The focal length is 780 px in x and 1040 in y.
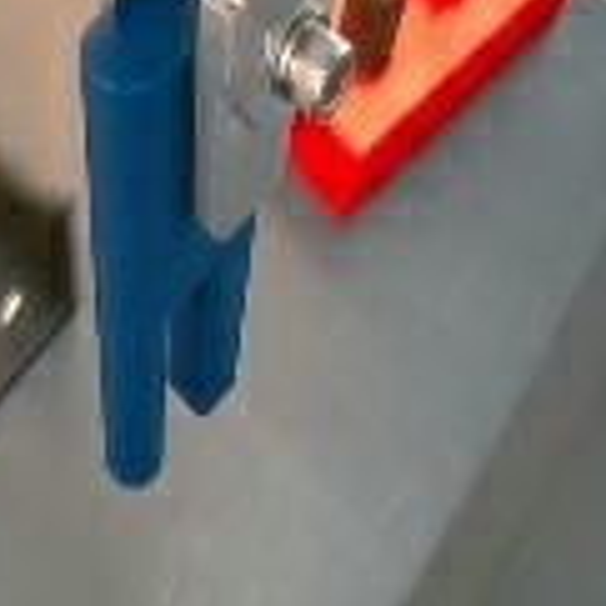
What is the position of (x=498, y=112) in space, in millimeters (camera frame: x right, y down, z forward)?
(127, -96, 553)

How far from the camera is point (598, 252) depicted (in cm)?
51.8

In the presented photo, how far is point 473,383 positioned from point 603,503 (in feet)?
0.32

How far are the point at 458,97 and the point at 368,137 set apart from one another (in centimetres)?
9.8

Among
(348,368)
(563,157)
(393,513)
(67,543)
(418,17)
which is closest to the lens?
(67,543)

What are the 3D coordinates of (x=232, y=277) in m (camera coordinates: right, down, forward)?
(-0.017, -0.004, 0.182)

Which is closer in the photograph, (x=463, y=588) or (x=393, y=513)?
(x=463, y=588)

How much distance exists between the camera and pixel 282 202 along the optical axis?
49.0cm

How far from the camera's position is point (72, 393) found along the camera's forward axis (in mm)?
411

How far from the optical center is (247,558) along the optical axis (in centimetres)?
39.5

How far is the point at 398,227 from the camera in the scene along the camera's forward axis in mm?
498

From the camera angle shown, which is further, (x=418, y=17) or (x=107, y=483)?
(x=418, y=17)

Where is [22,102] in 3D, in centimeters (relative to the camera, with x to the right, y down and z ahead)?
(-18.1, -9.8, 48.5)

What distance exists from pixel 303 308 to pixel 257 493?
3.60 inches

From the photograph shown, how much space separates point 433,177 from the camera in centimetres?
52.0

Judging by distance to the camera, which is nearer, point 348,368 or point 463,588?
point 463,588

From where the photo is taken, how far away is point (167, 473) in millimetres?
404

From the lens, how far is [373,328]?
46.5cm

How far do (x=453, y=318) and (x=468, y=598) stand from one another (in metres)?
0.14

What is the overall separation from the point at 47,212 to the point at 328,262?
174mm

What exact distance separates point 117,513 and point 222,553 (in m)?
0.06

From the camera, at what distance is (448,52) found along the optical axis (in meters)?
0.49

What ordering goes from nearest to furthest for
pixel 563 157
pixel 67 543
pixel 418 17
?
1. pixel 67 543
2. pixel 418 17
3. pixel 563 157
